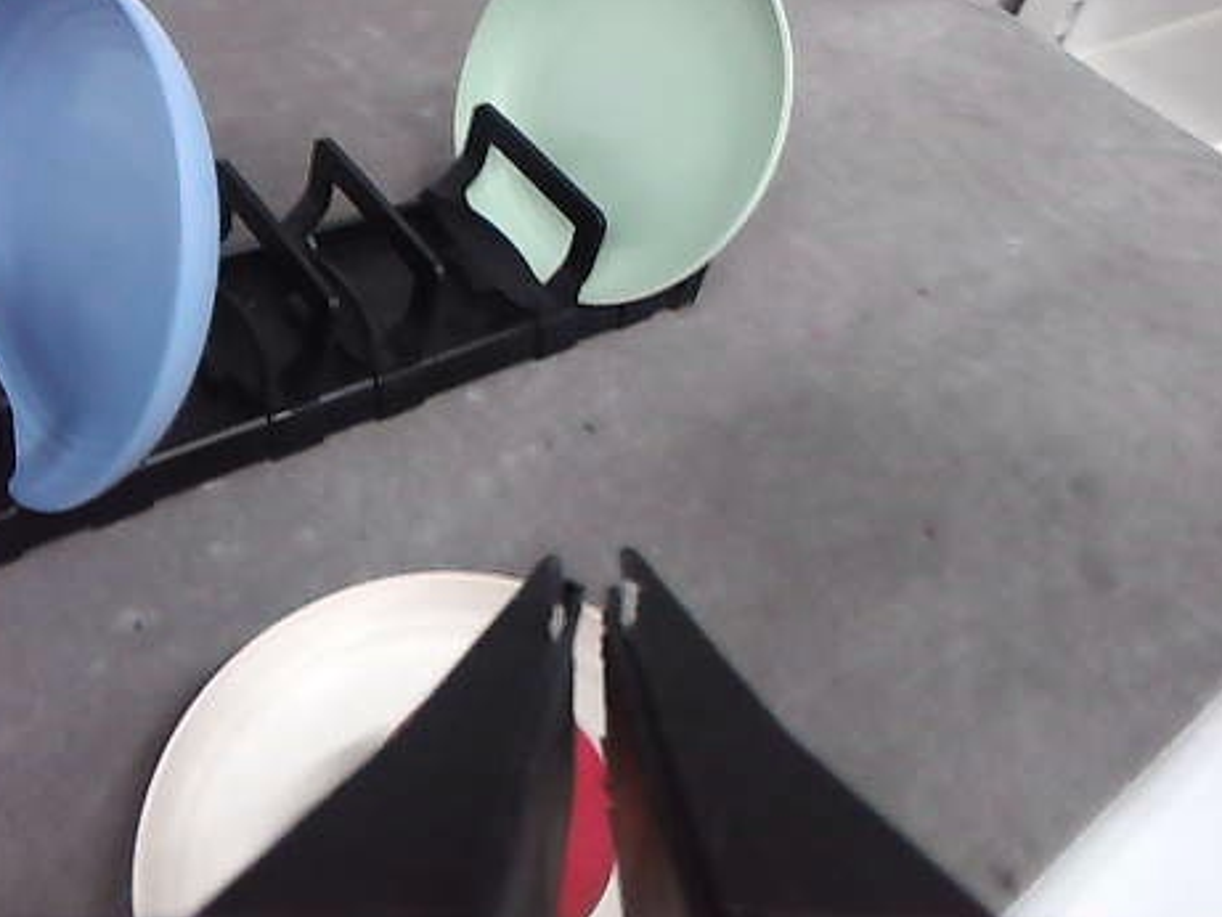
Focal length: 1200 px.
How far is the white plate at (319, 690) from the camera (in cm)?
40.2
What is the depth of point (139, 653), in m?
0.441
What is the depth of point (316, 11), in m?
0.791
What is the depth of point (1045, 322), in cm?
72.0
